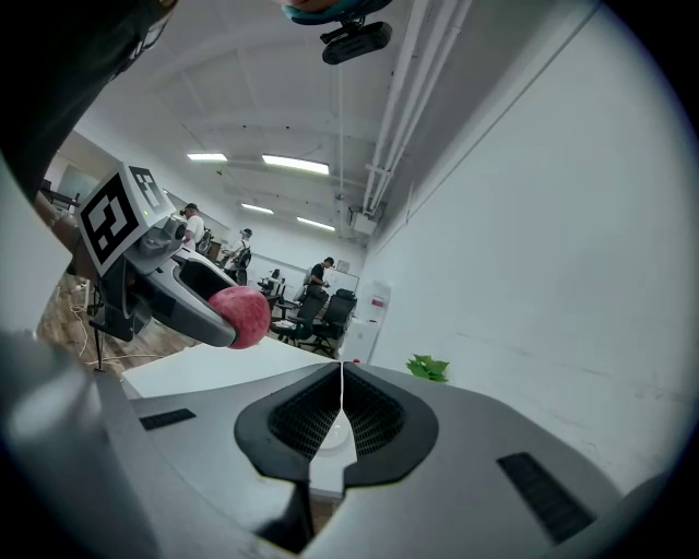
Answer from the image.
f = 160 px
Input: Camera distance of the apple at column 246, row 316 (metres)? Digits only.
Output: 0.15
Input: What's the distance from my viewpoint to pixel column 293, row 207 (metres)? Digits only.
Output: 4.37
Input: For this image, is the camera closer to pixel column 321, row 230 or not, when compared with pixel column 251, row 169? (yes/no)
Output: No
Input: Compared with pixel column 301, row 308, is pixel column 406, row 277 closer to the camera? (yes/no)
Output: Yes
